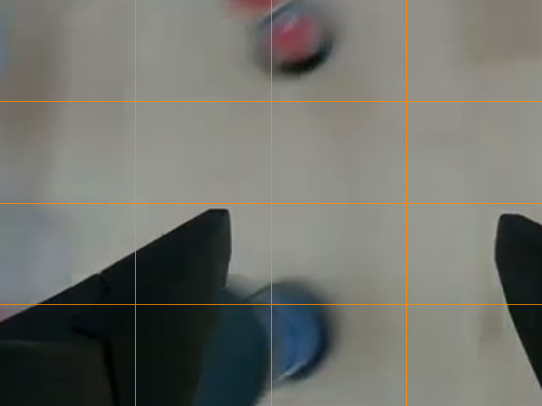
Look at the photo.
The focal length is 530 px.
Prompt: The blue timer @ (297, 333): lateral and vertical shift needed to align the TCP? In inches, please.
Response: left: 0.6 / down: 4.0

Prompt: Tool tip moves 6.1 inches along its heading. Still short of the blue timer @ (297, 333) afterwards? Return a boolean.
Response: false

